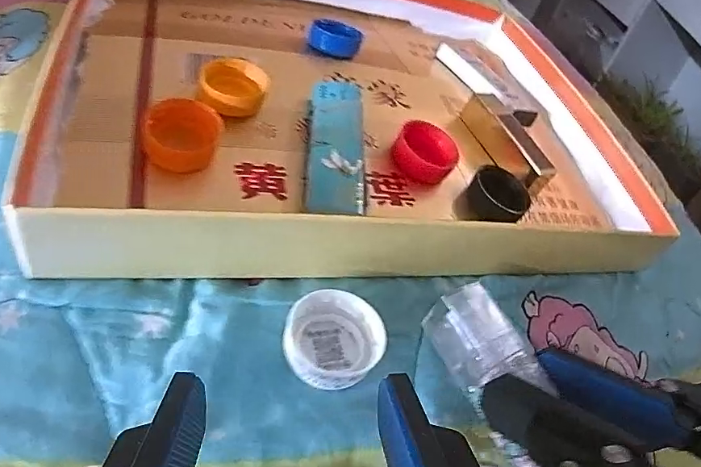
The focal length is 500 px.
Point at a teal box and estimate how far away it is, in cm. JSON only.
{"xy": [334, 148], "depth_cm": 19.4}
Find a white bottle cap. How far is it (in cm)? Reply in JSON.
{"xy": [334, 338], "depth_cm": 15.1}
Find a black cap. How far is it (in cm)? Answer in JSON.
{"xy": [494, 196], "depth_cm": 22.5}
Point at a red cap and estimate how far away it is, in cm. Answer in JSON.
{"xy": [423, 152], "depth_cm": 22.6}
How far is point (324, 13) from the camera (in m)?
0.303
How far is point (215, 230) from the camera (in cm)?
13.9
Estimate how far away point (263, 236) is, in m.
0.145
